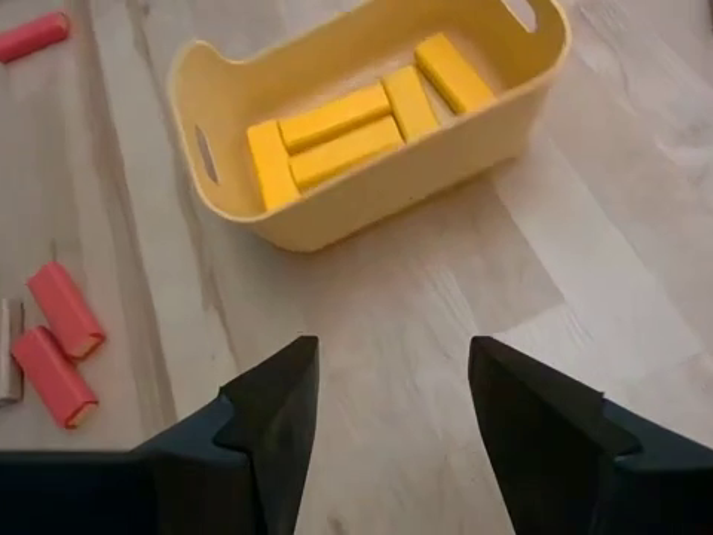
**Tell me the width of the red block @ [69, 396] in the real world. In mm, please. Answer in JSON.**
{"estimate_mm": 27}

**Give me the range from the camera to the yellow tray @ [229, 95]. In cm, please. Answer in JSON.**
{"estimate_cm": 31.8}

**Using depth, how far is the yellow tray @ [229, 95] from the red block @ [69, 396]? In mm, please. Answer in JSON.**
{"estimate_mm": 218}

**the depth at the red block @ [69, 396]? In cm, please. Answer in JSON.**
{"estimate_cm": 29.8}

